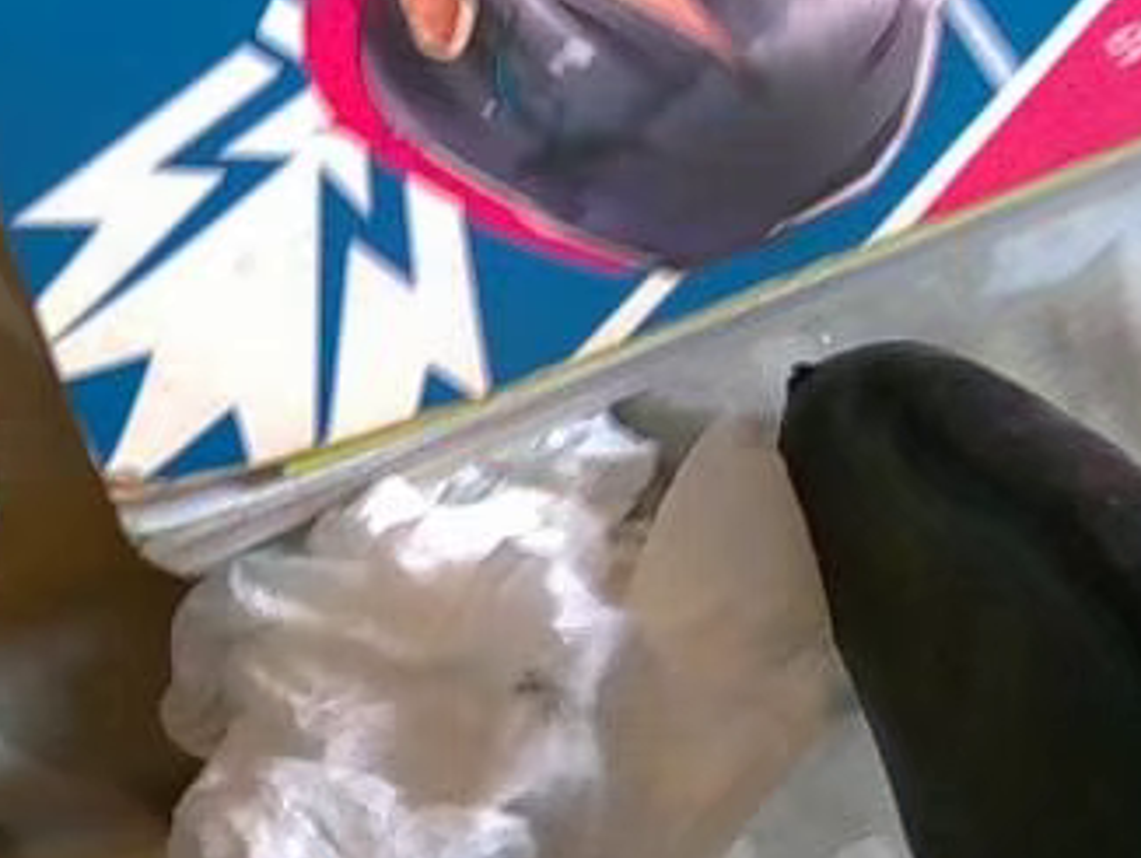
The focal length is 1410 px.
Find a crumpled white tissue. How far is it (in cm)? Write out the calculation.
Position in the image: (386, 726)
Edge pixels: (186, 791), (828, 633)
Size in pixels = √((828 − 186)² + (791 − 633)²) = 661 px
Actual size ≈ 4.6 cm
Depth = focal length × actual size / size in pixels = 1410 × 4.6 / 661 = 9.8 cm
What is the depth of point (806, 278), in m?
0.096
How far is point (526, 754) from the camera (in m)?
0.095
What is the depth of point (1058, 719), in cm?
6.8
